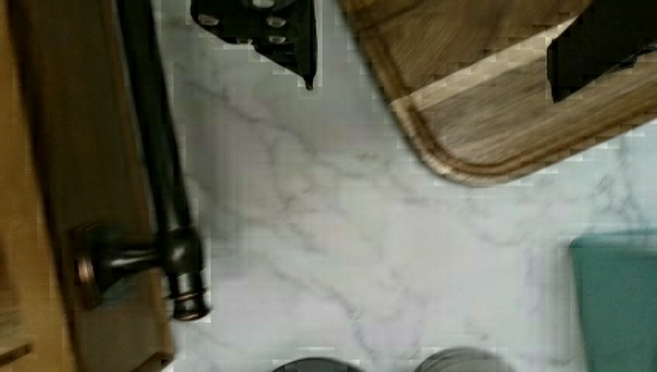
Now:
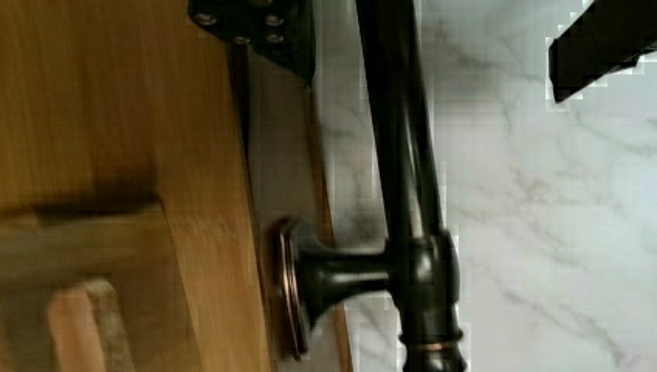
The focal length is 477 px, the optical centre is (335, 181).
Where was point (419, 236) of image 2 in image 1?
[174, 229]
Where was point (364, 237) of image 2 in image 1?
hidden
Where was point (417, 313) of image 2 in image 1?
[176, 277]
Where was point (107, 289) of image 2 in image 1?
out of view
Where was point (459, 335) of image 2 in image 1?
[206, 289]
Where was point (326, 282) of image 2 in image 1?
[117, 262]
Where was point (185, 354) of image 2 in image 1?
[8, 298]
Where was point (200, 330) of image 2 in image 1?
[20, 287]
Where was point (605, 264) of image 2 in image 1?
[336, 249]
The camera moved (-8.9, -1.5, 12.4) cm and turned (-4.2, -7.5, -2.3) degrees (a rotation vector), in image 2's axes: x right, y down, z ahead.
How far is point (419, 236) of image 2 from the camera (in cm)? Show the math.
Match in image 1: (174, 229)
Lens distortion: small
With the camera's turn undone = (174, 229) rotated by (4.2, 7.5, 2.3) degrees = (240, 188)
Shift in x = 240 - 419 = -179 px
Pixels from centre = 240 - 335 = -95 px
Depth = (focal length * move right - pixels from centre * move ahead) / shift = (477 * (-8.9) - (-95) * 12.4) / (-179) = (-4245.3 - (-1178)) / (-179) = -3067.3 / (-179) = 17.1 cm
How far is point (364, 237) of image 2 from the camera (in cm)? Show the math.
Match in image 1: hidden, so can't triangulate
Depth by eye: about 26.6 cm
